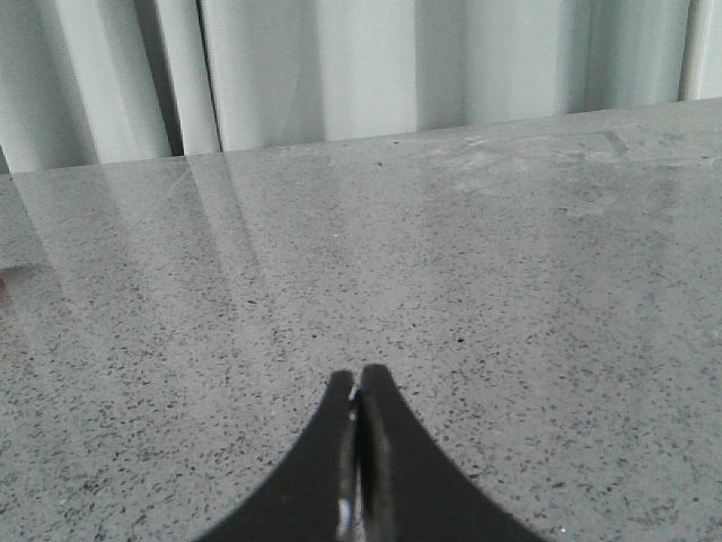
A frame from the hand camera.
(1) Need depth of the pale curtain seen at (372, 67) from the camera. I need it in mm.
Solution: Depth: 622 mm.
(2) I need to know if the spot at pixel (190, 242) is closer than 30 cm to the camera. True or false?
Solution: False.
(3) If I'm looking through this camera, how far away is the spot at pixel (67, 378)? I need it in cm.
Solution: It's roughly 27.8 cm from the lens.
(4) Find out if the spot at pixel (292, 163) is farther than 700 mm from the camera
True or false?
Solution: False.
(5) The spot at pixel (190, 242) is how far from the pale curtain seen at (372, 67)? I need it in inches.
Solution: That's roughly 12.5 in.
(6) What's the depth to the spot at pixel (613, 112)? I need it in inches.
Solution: Maybe 24.5 in.
